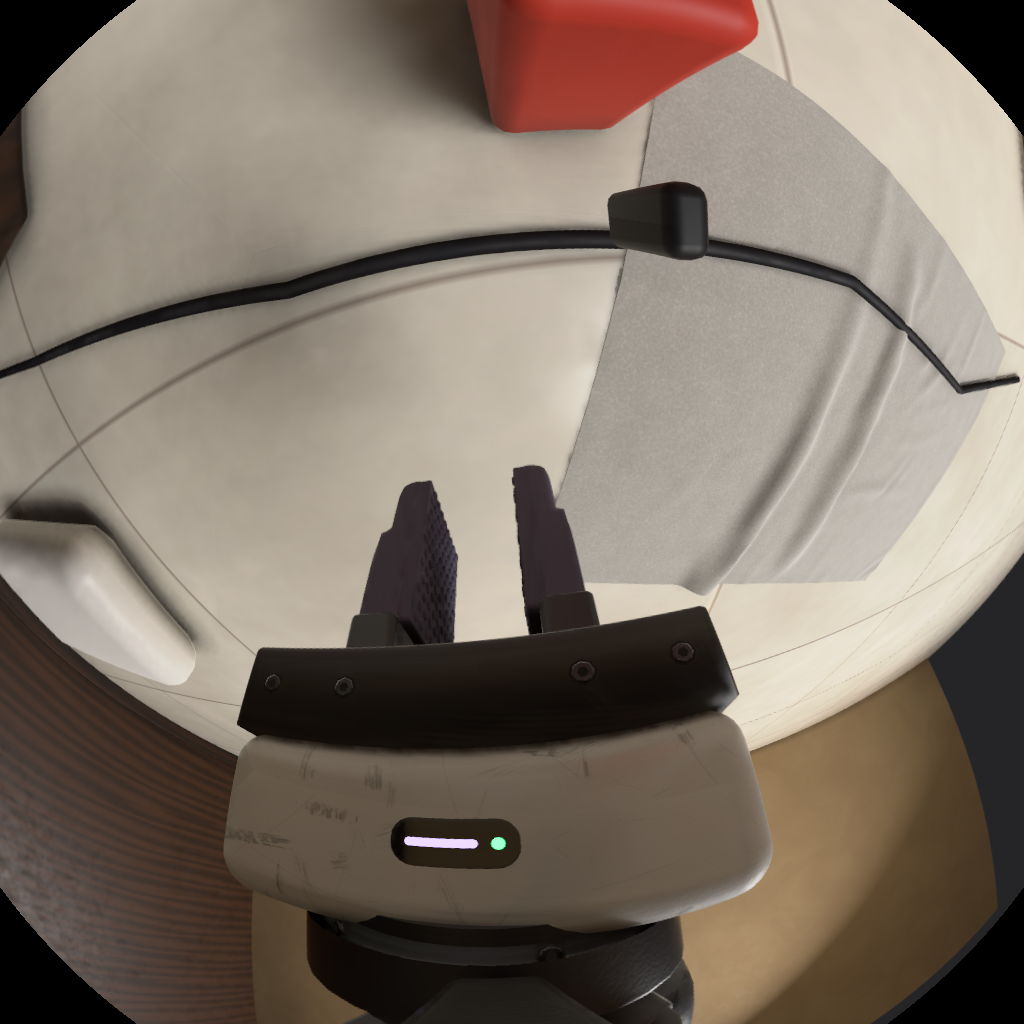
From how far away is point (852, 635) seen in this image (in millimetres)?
575

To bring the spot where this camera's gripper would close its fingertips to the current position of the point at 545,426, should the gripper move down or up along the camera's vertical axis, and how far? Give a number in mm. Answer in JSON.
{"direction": "up", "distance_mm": 54}

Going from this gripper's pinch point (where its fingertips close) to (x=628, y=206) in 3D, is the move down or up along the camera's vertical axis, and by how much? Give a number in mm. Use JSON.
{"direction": "up", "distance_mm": 76}

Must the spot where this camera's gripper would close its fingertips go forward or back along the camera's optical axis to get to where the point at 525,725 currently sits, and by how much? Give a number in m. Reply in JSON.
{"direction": "back", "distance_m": 0.077}

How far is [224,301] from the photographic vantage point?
14.8 centimetres

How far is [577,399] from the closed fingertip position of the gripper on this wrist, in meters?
0.123

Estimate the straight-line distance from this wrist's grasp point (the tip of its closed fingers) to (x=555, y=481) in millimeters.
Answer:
138

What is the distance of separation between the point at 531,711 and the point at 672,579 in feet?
1.079

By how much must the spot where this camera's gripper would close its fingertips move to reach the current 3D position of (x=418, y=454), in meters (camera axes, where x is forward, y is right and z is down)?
(0.109, -0.050, -0.039)

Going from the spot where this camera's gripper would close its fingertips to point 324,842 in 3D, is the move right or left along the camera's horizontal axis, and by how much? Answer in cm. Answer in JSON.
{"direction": "left", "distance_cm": 1.9}

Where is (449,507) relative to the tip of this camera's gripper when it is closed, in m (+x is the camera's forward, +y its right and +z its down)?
(0.140, -0.034, -0.005)

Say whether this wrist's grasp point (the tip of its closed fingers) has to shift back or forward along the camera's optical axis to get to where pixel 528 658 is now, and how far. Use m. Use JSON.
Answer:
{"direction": "back", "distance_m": 0.068}

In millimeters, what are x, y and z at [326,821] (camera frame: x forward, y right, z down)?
(41, -29, 49)

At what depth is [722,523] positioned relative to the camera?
29.9 centimetres

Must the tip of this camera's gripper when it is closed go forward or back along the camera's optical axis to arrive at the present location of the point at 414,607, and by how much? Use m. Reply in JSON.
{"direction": "back", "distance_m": 0.046}

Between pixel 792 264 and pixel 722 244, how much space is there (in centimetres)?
5.2

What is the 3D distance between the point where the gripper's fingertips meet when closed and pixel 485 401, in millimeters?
110

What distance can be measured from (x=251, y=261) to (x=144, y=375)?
129mm

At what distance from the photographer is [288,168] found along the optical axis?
11.4 cm

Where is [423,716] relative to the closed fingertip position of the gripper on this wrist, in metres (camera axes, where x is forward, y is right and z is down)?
(-0.075, -0.004, 0.032)
